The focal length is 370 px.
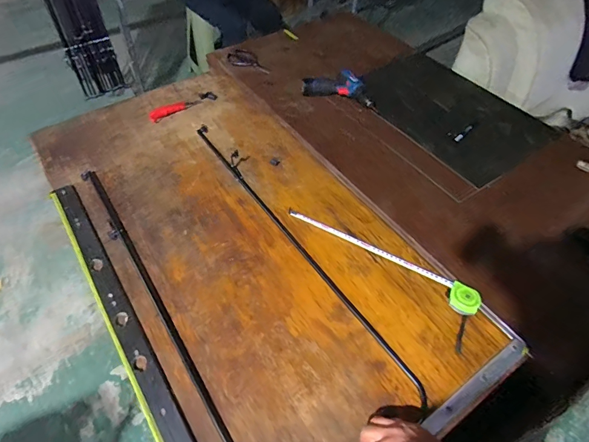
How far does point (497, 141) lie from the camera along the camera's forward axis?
118.6 centimetres

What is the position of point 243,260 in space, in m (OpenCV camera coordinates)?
(-0.116, 0.088, 0.825)

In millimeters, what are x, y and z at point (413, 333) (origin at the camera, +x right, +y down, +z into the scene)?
(232, 221, 755)

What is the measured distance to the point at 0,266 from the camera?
1.55 meters

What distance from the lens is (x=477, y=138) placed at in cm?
120.8

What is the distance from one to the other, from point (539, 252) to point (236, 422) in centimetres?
91.7

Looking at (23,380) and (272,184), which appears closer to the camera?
(272,184)

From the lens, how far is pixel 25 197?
6.507ft

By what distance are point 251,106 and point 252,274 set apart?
0.60 m

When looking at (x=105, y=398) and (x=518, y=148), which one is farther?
(x=105, y=398)

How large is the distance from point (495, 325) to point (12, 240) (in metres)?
1.96

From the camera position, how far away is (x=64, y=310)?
1.53 m

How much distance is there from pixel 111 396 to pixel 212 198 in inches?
36.31

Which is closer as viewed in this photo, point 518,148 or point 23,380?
point 518,148

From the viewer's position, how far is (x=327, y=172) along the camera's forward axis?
991 millimetres

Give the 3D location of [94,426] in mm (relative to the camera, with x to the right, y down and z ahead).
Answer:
(-701, 718, 1256)

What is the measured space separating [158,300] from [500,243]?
938 mm

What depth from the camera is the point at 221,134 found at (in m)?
1.08

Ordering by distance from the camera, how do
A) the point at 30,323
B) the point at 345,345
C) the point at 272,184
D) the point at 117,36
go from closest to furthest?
the point at 345,345 < the point at 272,184 < the point at 30,323 < the point at 117,36

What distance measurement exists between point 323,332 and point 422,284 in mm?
240

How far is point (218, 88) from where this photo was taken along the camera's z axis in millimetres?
1206

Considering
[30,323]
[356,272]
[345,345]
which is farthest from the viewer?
[30,323]

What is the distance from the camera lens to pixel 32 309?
4.896 ft
